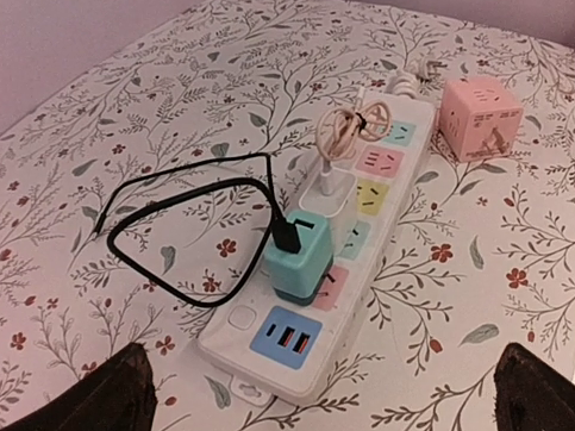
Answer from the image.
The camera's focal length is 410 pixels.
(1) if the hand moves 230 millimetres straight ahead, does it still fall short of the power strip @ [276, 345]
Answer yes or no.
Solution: no
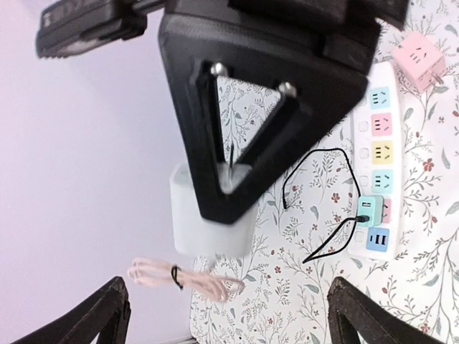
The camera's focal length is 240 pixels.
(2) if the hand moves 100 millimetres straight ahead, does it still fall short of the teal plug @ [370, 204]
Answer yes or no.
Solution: yes
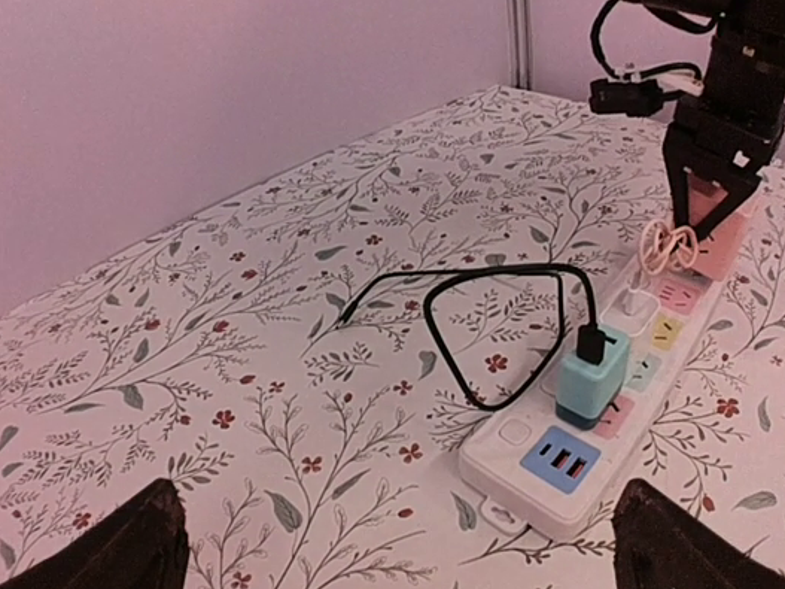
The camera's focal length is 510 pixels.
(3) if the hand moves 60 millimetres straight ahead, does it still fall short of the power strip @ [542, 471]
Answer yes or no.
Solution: yes
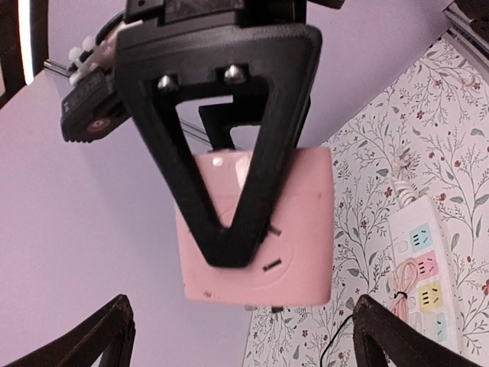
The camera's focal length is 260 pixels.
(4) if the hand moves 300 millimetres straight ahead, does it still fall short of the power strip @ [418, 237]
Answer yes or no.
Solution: no
